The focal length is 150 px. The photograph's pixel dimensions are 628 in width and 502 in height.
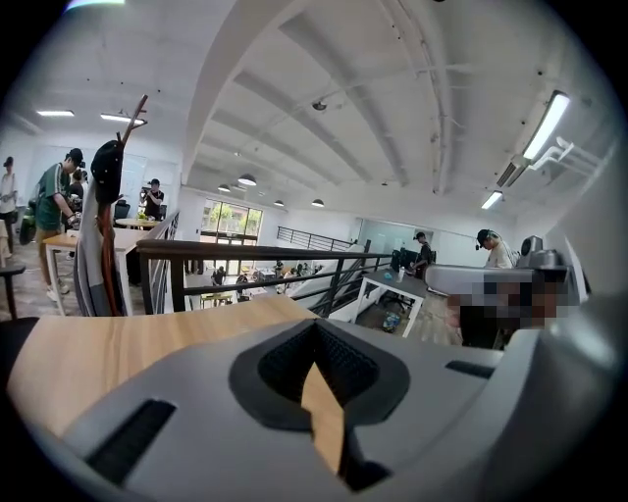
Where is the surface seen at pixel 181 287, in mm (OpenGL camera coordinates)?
(-607, -183, -537)

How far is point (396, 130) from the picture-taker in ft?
7.865

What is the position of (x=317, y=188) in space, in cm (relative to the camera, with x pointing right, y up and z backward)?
(20.7, 288.0, -687.7)

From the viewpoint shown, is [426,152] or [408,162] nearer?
[426,152]

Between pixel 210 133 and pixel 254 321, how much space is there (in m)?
5.219

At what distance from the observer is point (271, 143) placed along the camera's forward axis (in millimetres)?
3742

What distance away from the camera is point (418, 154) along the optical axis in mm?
2906

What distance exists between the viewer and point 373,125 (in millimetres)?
2313

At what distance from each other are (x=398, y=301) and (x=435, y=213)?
12.114 feet

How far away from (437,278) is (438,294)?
19.768 ft

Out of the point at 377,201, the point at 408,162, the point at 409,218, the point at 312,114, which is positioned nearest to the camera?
the point at 312,114

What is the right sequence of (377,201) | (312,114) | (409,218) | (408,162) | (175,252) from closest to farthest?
(175,252) → (312,114) → (408,162) → (409,218) → (377,201)

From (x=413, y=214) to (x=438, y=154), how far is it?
2769 millimetres

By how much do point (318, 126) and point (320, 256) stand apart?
3521mm

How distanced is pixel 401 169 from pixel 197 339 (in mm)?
5524

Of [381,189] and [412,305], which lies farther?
[381,189]

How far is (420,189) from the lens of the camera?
14.799 feet

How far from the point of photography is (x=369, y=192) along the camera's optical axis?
5.597m

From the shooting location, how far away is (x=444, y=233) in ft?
14.115

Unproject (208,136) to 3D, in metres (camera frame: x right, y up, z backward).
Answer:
(-3.134, 3.348, -3.262)

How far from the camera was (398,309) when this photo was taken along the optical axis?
2673 millimetres

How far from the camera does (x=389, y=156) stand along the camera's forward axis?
320.7cm
